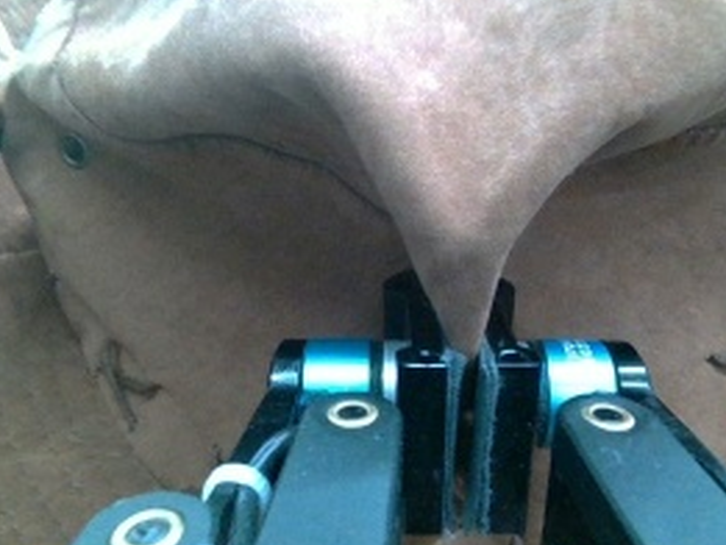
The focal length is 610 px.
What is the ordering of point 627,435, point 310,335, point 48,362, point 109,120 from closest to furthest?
point 627,435 → point 109,120 → point 310,335 → point 48,362

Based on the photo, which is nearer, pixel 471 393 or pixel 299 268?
pixel 471 393

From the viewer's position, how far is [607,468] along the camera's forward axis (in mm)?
65

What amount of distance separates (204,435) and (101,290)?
5.1 centimetres

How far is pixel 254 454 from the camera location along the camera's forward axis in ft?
0.235

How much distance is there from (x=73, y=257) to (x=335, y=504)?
14.3cm

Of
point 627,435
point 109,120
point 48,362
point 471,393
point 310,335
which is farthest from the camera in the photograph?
point 48,362

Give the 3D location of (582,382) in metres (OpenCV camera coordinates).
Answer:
(0.030, 0.015, 0.082)

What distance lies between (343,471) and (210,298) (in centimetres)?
11.1

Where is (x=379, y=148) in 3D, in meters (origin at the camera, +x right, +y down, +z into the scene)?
(0.002, -0.017, 0.086)

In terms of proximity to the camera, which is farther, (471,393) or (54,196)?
(54,196)

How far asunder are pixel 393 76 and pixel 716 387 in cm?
13.4

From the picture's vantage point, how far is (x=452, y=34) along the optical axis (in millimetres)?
92

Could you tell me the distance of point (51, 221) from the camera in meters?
0.175

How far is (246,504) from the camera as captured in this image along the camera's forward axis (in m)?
0.063

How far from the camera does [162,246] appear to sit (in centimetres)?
16.8

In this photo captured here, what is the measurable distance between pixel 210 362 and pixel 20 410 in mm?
66

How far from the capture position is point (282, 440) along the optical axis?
0.074 m

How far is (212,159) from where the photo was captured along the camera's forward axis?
0.464 feet

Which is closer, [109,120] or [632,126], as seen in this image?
[632,126]

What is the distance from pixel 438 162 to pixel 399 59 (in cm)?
1.7

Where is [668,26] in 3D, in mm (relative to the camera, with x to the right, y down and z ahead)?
(47, -38, 92)

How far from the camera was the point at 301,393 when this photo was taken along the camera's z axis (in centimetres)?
8.3
